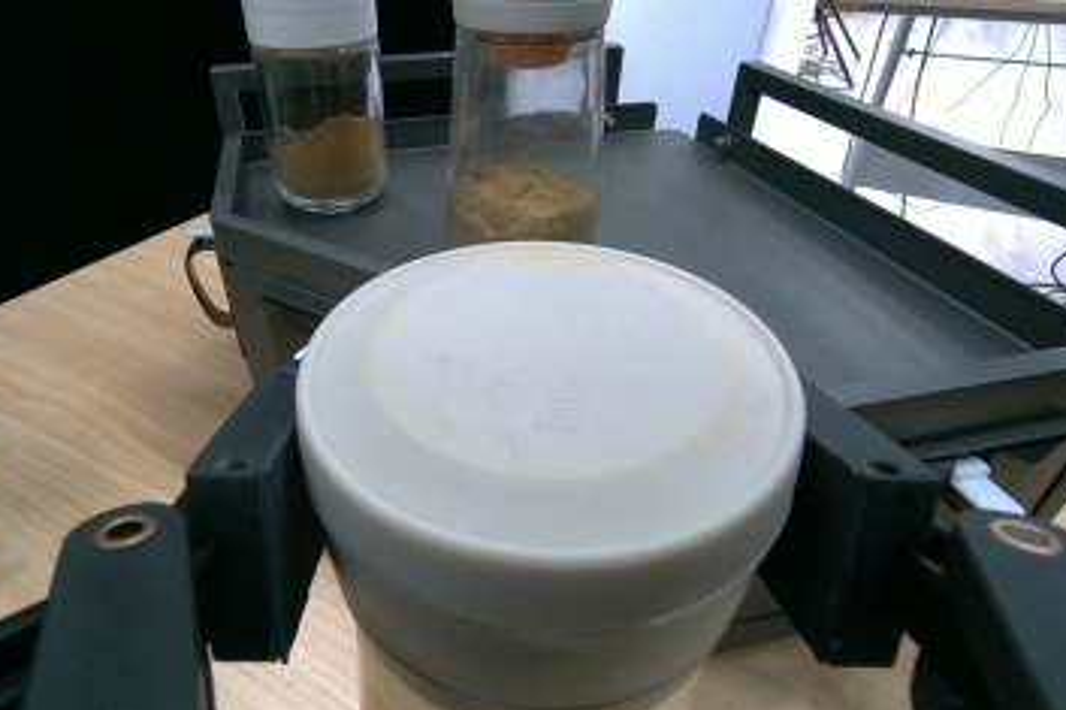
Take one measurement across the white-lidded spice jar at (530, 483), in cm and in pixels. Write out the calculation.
Actual span ≈ 4.9 cm
Endpoints: (309, 483), (792, 483)
Apparent span = 792 - 309 = 483 px
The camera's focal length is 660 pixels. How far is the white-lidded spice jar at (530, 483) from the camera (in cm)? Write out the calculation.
Distance from the camera = focal length * actual span / apparent span = 660 * 4.9 / 483 = 6.7 cm
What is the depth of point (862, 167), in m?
1.710
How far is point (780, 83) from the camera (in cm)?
33.6
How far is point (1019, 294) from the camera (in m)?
0.213
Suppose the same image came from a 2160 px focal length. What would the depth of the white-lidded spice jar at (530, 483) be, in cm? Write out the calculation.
Distance from the camera = focal length * actual span / apparent span = 2160 * 4.9 / 483 = 21.9 cm
